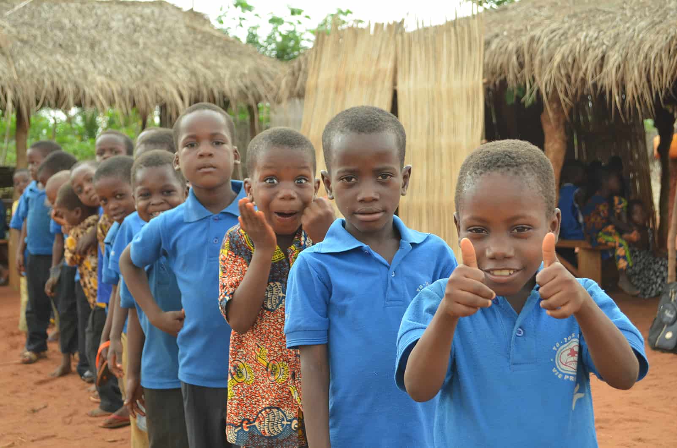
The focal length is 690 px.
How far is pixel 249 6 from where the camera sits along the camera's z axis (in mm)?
16391

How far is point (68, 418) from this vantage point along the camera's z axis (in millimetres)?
5160

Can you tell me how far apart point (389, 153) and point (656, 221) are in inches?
383

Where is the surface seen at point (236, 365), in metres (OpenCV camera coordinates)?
(-0.33, 0.45, 2.20)

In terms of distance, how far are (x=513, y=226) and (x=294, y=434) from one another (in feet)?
3.45

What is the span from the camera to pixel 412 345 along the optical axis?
56.5 inches

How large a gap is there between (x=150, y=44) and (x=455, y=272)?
35.8ft

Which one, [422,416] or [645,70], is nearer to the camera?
[422,416]

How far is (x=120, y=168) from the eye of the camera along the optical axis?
12.5 ft

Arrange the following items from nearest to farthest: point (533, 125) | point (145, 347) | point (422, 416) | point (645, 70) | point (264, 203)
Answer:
point (422, 416)
point (264, 203)
point (145, 347)
point (645, 70)
point (533, 125)

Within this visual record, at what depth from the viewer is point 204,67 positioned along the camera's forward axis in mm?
10867

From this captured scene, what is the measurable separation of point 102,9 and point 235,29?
5.12 meters

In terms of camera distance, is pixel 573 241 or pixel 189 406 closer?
pixel 189 406

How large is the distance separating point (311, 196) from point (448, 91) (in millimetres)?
5371

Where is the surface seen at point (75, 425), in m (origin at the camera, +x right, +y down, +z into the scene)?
(-1.91, 1.47, 5.00)

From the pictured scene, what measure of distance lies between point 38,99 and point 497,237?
32.6 feet

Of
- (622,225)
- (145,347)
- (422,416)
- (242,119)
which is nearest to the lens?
(422,416)

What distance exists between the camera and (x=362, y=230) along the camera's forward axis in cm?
189

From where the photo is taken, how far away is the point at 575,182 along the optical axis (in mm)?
9695

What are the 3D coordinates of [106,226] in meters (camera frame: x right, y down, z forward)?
(-1.45, 0.02, 4.28)

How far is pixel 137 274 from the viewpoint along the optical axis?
281 centimetres

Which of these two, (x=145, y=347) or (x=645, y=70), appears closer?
(x=145, y=347)

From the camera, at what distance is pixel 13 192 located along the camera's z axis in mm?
11438
